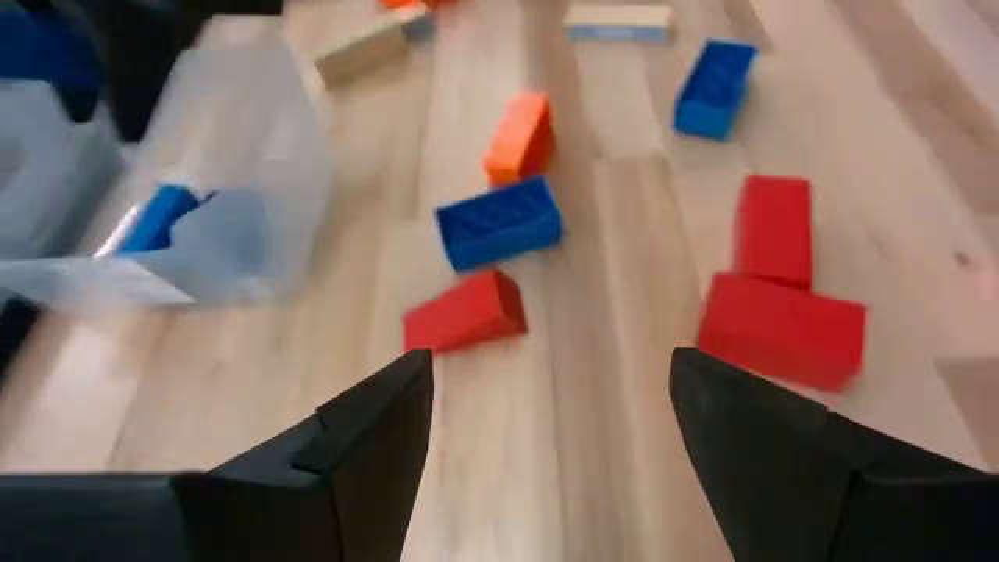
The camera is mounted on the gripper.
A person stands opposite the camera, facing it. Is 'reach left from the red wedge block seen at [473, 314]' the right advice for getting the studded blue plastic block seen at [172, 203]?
no

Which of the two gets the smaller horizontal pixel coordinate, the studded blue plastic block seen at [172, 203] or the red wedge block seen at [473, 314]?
the studded blue plastic block

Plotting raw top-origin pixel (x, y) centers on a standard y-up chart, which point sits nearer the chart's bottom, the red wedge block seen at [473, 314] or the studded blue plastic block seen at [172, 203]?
the studded blue plastic block

